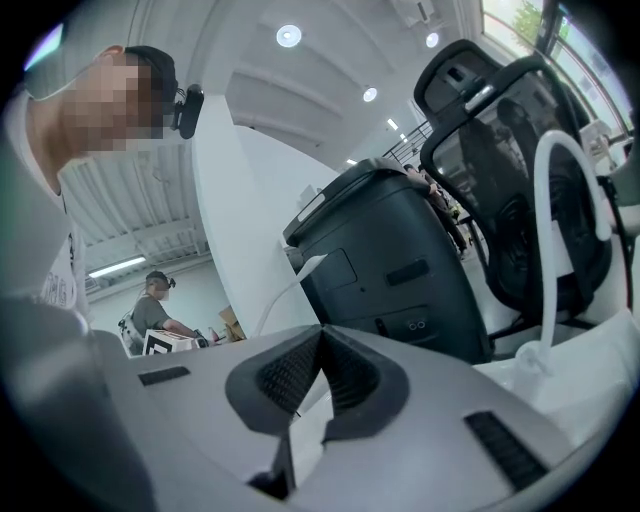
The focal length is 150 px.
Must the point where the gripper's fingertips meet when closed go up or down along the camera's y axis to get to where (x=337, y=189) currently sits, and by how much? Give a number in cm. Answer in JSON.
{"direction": "up", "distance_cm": 22.2}

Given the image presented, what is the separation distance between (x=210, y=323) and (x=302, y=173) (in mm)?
3823

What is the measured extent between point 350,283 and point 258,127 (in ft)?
16.534

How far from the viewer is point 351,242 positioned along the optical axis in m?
0.455

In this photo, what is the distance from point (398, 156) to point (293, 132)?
11.462ft

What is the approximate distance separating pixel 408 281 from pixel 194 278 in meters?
4.385

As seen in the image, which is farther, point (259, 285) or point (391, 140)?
point (391, 140)

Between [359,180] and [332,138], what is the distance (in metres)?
5.822

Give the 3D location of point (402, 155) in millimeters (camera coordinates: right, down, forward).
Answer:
(2690, -3229, 4109)

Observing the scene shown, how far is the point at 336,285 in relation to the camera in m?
0.529

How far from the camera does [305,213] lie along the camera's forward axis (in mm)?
460

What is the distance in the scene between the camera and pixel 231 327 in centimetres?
137.9

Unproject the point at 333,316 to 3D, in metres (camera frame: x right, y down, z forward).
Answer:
(0.052, 0.252, 0.580)

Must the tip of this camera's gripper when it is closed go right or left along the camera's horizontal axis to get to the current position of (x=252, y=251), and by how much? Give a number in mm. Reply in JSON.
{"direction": "left", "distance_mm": 233}

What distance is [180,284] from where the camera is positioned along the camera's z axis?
285.5 centimetres

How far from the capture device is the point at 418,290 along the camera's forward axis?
1.181ft

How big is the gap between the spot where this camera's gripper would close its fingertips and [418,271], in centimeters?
36.3

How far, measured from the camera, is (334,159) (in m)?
5.189

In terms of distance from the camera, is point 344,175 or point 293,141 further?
point 293,141

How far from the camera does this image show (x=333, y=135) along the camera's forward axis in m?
4.571

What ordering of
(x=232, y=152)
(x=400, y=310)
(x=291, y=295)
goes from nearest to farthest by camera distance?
(x=400, y=310)
(x=291, y=295)
(x=232, y=152)

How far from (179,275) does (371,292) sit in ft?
14.448

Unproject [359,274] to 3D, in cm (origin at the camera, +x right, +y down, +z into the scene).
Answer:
(12.1, 6.4, 45.8)

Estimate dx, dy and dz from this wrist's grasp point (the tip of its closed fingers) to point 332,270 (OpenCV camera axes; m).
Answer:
(0.049, 0.006, 0.420)

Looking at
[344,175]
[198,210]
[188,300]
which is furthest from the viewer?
[188,300]

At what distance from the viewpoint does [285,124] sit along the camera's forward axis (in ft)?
11.830

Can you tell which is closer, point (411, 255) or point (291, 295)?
point (411, 255)
